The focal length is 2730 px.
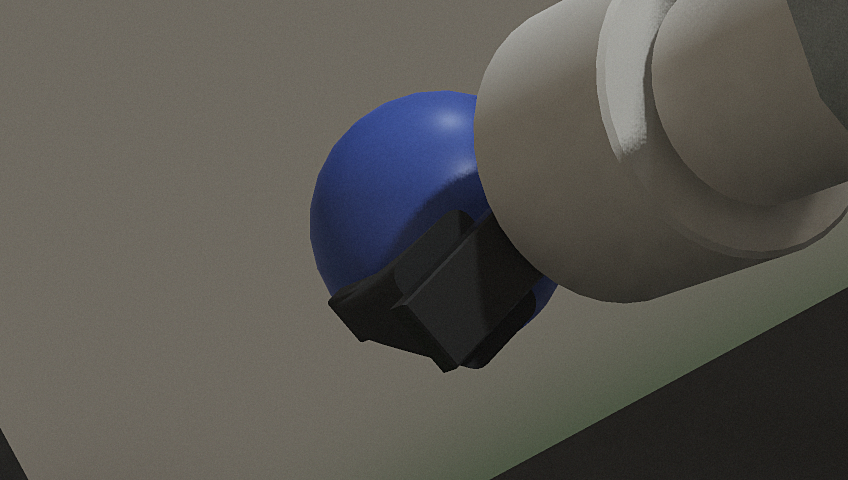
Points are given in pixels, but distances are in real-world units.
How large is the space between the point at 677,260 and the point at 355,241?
0.097 metres

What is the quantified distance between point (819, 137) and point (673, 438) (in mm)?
4341

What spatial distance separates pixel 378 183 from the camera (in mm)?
563

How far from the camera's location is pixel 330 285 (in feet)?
1.901

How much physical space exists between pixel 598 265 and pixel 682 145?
0.038m

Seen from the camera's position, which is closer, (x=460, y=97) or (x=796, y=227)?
(x=796, y=227)

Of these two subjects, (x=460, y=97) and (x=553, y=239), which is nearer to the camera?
(x=553, y=239)

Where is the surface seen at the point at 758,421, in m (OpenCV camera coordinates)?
(0.561, 0.305, 4.584)

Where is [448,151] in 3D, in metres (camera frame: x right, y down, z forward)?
(0.005, -0.018, 0.563)

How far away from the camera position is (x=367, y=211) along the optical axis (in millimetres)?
563

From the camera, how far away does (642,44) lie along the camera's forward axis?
1.576ft

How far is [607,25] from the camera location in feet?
1.569

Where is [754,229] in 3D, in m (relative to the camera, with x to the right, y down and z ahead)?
(0.059, -0.002, 0.484)

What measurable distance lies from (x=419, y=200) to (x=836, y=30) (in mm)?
169

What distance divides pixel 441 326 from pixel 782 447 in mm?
3907

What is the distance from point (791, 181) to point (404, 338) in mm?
98

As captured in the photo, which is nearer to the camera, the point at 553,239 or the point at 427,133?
the point at 553,239

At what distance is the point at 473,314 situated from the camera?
0.508 meters

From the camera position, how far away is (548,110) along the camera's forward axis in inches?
19.28

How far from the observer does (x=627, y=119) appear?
18.73 inches

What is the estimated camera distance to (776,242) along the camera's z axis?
48.5 cm
